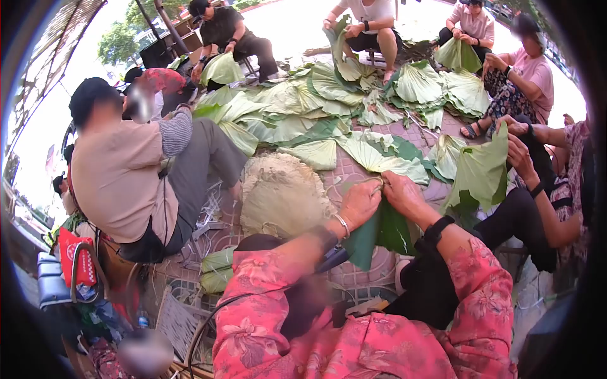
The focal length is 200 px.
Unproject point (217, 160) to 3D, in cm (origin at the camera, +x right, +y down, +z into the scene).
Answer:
(-32.0, -8.6, 71.5)

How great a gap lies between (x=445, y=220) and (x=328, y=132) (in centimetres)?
79.5

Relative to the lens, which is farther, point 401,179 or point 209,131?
point 209,131

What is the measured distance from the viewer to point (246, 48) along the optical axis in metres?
1.254

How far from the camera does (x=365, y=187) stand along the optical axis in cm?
35.9

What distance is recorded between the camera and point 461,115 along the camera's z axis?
0.779 meters

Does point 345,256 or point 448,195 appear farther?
point 448,195

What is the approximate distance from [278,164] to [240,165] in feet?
0.566

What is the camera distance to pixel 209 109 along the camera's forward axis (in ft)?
2.631

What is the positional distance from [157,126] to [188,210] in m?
0.297

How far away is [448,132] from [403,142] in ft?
1.036

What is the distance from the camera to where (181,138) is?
54.6 centimetres

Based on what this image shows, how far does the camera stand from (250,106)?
36.06 inches

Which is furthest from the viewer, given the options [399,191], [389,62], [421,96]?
[389,62]

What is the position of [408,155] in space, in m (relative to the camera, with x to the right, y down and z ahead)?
(0.529, -0.129, 0.829)

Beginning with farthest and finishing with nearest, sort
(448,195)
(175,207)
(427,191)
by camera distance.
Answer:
(427,191)
(448,195)
(175,207)

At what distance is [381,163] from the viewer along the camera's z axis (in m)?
0.855

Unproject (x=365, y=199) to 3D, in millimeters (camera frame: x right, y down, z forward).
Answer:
(126, 32, 354)

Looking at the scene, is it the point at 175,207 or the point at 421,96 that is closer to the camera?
the point at 175,207

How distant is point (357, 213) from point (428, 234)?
0.150 m

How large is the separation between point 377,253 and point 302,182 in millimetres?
427

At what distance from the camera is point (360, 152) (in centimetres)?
92.0

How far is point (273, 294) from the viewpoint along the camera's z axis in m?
0.287
